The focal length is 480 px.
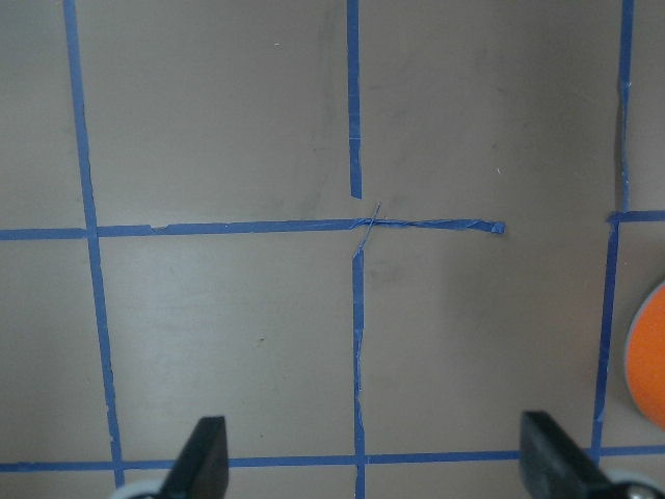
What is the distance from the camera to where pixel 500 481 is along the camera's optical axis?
1.589 feet

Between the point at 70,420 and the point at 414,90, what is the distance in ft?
1.483

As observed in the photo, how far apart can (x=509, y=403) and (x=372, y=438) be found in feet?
0.453

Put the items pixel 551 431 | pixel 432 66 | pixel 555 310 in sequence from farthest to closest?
pixel 555 310 → pixel 432 66 → pixel 551 431

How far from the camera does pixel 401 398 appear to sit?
0.469 meters

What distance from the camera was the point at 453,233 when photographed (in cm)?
44.2

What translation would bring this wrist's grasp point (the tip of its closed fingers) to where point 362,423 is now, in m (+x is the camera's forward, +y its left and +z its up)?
(0.313, -0.016, -0.111)

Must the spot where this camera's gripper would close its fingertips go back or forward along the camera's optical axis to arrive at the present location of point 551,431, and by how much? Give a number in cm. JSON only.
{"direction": "back", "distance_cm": 3.1}

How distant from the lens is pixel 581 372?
0.465m

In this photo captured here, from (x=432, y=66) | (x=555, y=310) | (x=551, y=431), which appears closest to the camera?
(x=551, y=431)

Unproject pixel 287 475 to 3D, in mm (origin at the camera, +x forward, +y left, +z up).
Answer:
(483, 47, -225)

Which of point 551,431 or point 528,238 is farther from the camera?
point 528,238

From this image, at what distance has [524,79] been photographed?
0.420 metres

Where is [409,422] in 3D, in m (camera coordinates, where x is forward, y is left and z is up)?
(0.473, -0.075, -0.168)

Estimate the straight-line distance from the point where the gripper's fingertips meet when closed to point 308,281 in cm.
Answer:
29.2

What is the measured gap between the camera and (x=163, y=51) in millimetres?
415

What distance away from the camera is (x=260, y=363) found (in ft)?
1.517

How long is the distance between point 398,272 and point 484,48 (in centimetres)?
21.0

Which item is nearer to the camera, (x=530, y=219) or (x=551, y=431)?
(x=551, y=431)

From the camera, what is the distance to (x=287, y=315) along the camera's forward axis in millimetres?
454

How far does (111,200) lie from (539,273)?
1.307 ft

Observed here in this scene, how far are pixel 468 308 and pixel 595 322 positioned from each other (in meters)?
0.123

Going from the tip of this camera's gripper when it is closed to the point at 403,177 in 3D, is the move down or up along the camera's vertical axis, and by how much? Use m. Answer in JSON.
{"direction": "up", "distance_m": 0.124}

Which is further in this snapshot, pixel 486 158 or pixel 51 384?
pixel 51 384

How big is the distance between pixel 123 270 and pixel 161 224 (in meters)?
0.058

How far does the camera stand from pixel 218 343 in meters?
0.459

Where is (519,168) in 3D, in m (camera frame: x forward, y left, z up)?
(0.433, -0.166, 0.074)
